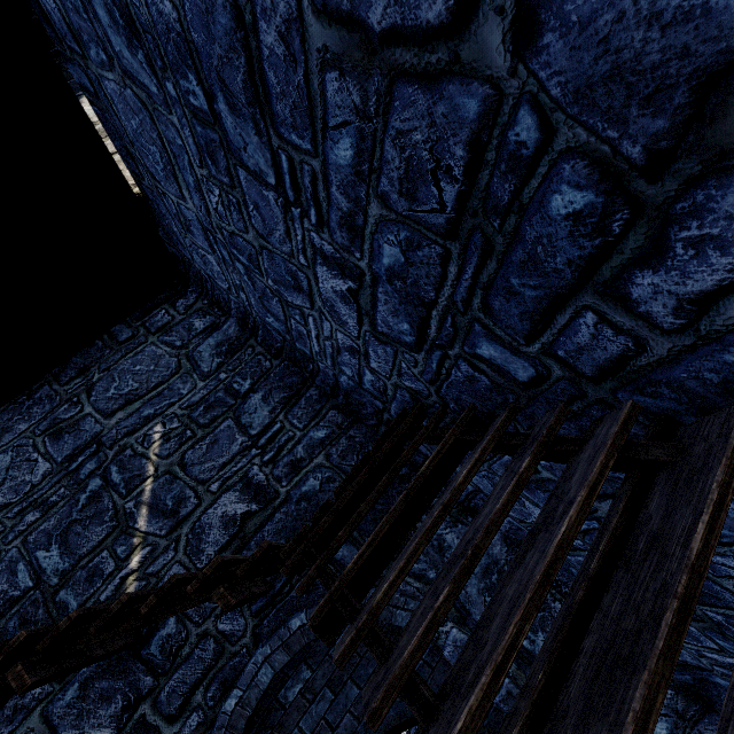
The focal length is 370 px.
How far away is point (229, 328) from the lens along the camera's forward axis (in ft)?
20.0

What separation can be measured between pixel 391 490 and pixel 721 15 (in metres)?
4.90

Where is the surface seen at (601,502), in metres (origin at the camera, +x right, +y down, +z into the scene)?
(1.84, 1.07, 2.88)

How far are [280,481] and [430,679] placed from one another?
121 inches

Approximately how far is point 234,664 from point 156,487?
7.66ft

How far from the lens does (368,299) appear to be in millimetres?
3080

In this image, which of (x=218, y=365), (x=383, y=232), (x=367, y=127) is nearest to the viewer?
(x=367, y=127)

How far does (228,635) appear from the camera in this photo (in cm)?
425

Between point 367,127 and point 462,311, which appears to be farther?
point 462,311

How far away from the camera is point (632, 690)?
1030 millimetres

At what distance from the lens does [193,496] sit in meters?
4.92

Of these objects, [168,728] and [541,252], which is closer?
[541,252]

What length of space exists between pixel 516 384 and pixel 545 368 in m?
0.32

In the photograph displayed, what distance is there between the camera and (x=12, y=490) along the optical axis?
4.87m

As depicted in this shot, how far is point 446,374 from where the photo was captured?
3084mm

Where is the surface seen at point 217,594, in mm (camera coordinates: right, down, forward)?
(-1227, 1866, 3008)

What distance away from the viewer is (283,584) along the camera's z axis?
4500mm

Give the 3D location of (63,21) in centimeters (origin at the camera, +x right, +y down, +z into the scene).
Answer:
(-266, -303, 322)

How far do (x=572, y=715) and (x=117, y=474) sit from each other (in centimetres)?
561

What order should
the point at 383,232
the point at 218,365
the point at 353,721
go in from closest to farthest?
the point at 383,232
the point at 353,721
the point at 218,365

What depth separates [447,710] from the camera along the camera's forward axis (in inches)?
52.9

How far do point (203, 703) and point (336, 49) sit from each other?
5.83 m

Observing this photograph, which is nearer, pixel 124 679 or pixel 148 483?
pixel 124 679
